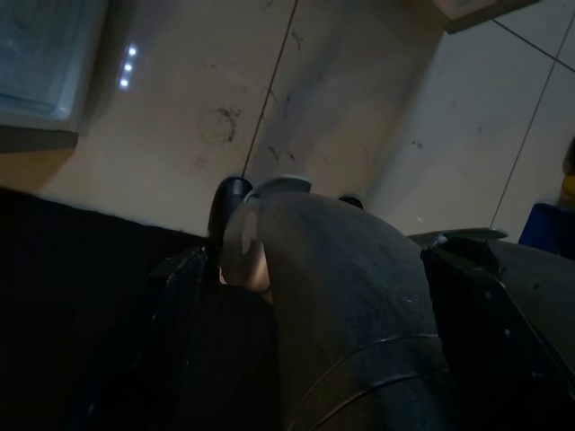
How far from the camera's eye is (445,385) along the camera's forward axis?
0.093 metres

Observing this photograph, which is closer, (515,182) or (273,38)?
(273,38)

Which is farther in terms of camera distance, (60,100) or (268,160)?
(268,160)

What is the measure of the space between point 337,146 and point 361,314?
551mm

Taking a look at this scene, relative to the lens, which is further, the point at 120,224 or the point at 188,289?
the point at 120,224

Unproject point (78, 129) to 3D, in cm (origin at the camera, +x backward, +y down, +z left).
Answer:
(-49.9, -12.2, 29.3)

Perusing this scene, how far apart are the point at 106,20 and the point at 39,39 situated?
145mm

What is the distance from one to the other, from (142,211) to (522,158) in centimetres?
78.9

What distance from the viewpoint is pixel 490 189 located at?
781 mm

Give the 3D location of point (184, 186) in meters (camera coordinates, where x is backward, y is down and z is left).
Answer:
(-0.581, -0.049, 0.167)

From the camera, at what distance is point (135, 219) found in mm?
570

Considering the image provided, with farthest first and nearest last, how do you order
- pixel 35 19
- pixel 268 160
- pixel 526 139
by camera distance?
pixel 526 139, pixel 268 160, pixel 35 19

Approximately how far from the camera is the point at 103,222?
21.88 inches

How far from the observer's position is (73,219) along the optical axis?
1.776 feet

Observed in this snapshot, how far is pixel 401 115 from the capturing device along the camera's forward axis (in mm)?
668

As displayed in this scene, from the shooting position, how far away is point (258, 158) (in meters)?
0.608

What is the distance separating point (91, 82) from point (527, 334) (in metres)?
0.567

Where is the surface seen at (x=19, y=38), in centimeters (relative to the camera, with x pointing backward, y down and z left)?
(-33.1, -16.6, 25.0)

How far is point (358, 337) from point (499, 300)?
0.049 m

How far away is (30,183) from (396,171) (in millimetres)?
609

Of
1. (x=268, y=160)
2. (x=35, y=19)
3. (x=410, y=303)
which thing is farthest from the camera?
(x=268, y=160)

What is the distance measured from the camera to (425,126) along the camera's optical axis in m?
0.692

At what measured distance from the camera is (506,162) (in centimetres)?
77.8
